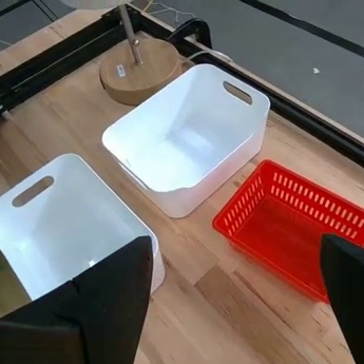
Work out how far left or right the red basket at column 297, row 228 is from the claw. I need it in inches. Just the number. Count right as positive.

4.0

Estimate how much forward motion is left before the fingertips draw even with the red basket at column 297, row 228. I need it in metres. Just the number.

0.290

